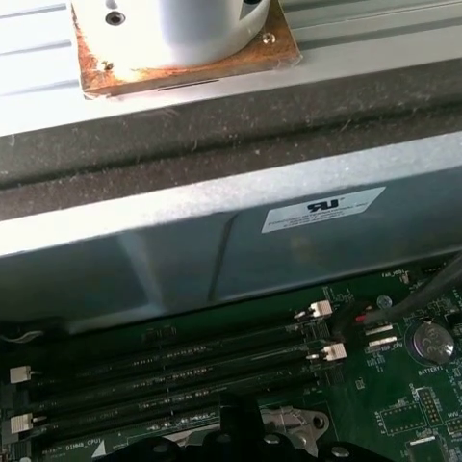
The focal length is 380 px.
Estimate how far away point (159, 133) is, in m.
0.056
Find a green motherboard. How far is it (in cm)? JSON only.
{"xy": [407, 390], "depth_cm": 18.4}
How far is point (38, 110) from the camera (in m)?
0.259
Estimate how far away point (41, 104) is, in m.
0.261
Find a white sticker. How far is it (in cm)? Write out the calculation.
Position in the image: (341, 206)
Opposite edges: (265, 222), (376, 198)
Apparent size = sqrt((376 - 265)^2 + (222 - 198)^2) = 114 px
Actual size: about 3.0 cm
Distance = focal length * actual size / apparent size = 380 * 3.0 / 114 = 10.0 cm
